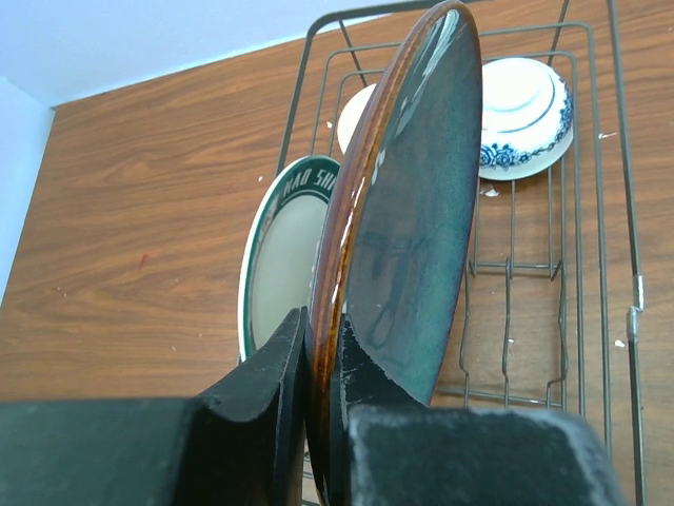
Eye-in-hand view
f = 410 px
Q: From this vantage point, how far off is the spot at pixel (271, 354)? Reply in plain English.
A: Close to 10.2 centimeters.
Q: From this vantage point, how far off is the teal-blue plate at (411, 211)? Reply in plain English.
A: Close to 20.5 centimeters.
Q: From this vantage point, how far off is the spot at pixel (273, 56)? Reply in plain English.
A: Close to 55.1 centimeters.
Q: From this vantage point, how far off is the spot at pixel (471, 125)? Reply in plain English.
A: Close to 22.6 centimeters.
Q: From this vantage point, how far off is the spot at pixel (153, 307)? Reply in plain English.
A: Close to 47.9 centimeters.
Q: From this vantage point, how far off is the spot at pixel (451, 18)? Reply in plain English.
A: Close to 14.6 centimeters.
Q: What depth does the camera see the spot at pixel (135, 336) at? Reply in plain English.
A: Approximately 47.3 centimeters.
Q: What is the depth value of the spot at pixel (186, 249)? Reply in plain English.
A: 49.1 centimeters.
